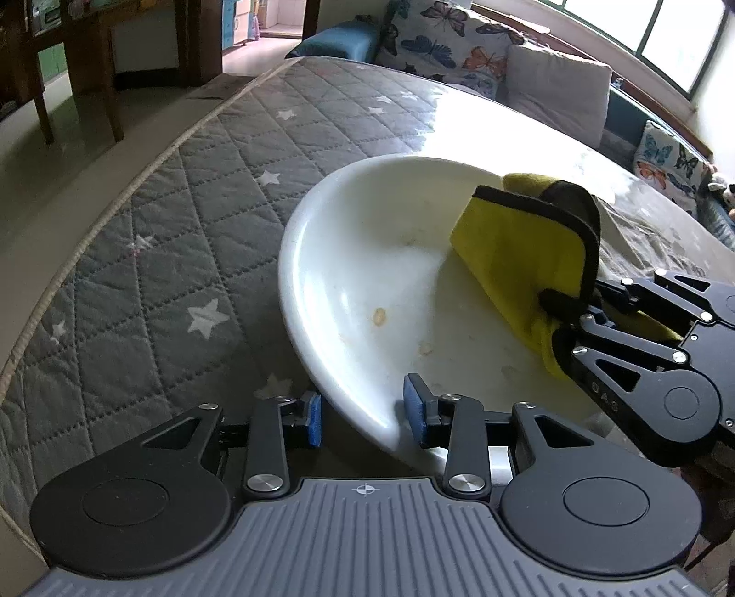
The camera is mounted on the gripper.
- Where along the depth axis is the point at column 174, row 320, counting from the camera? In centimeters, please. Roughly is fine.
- 18 centimeters.
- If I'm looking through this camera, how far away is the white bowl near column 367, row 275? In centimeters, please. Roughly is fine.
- 21 centimeters.
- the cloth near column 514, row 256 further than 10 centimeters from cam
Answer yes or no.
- Yes.
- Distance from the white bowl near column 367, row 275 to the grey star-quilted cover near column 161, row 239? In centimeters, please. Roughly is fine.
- 15 centimeters.
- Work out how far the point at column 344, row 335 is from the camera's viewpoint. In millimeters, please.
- 167 millimeters.
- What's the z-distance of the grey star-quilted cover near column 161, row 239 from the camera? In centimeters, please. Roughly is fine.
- 21 centimeters.
